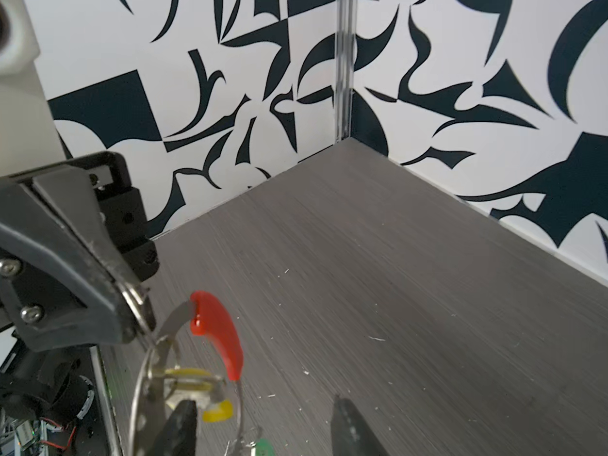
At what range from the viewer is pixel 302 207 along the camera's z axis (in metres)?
0.715

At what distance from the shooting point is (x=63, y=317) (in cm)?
12.3

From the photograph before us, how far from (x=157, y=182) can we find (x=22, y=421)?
45.4cm

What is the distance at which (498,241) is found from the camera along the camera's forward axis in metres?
0.628

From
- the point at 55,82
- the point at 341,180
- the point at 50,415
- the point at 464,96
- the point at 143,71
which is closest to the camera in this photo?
the point at 50,415

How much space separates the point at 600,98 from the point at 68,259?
651mm

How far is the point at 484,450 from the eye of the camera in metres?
0.409

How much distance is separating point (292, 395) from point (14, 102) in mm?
436

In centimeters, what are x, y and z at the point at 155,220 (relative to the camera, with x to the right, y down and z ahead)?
(-35.3, -1.7, 73.1)

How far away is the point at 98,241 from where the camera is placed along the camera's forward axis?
0.109 m

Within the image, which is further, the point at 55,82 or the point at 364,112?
the point at 364,112

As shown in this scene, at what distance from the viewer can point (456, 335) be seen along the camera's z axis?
1.658 ft

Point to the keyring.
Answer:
(220, 333)

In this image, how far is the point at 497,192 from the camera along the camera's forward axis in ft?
2.200

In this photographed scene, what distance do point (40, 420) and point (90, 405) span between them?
0.059 metres

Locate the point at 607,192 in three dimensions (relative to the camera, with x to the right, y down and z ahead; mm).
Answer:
(441, -49, 539)

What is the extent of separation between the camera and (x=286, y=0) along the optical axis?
66.3 cm

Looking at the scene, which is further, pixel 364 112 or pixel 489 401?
pixel 364 112
